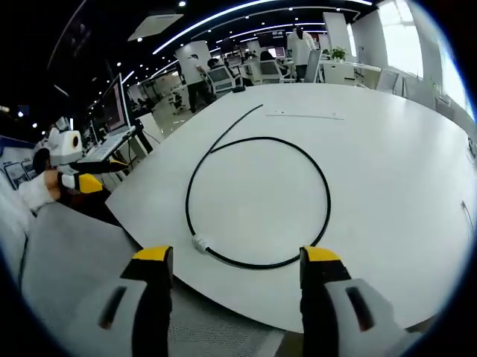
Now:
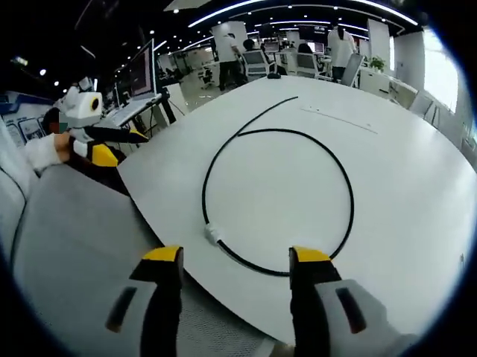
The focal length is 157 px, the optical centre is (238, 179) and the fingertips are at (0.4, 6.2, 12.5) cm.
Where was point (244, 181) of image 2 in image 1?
[222, 191]
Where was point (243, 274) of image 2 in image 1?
[235, 274]
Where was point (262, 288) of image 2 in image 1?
[254, 283]
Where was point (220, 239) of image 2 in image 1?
[208, 246]
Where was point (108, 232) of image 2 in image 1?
[106, 259]
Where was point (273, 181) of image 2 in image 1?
[249, 187]
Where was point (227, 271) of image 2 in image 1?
[220, 274]
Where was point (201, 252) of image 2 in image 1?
[192, 260]
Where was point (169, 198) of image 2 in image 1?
[156, 220]
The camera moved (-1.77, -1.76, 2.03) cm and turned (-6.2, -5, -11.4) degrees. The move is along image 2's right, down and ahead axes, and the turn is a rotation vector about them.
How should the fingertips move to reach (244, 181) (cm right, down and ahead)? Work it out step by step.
In image 1: (222, 191)
Lens distortion: small
Without the rotation = (222, 191) rotated by (6.2, 5, 11.4) degrees = (235, 172)
Shift in x = 235 - 244 = -9 px, too small to triangulate
Depth ≈ 30.8 cm
Right of the camera = (x - centre x) · depth / focal length = (244 - 238) · 30.8 / 157 = 1.2 cm
Down from the camera = (y - centre y) · depth / focal length = (181 - 179) · 30.8 / 157 = 0.4 cm
From the fingertips = (right, down, depth) - fingertips = (1.2, 0.4, 30.8) - (0.4, 6.2, 12.5) = (0.8, -5.8, 18.3) cm
Between the fingers? no
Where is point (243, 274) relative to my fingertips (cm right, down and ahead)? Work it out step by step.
In image 1: (235, 274)
Lens distortion: noticeable, but triangulation still works here
Without the rotation = (235, 274) rotated by (6.2, 5, 11.4) degrees = (232, 251)
Shift in y = 251 - 274 = -23 px
Pixels from centre = 251 - 179 = 72 px
Depth = (focal length · move down - pixels from centre · move ahead) / shift = (157 · (-1.76) - 72 · 2.03) / (-23) = (-276.32 - 146.16) / (-23) = -422.48 / (-23) = 18.4 cm
Right of the camera ≈ 0.7 cm
Down from the camera ≈ 12.9 cm
From the fingertips = (right, down, depth) - fingertips = (0.7, 12.9, 18.4) - (0.4, 6.2, 12.5) = (0.3, 6.7, 5.9) cm
Between the fingers? no
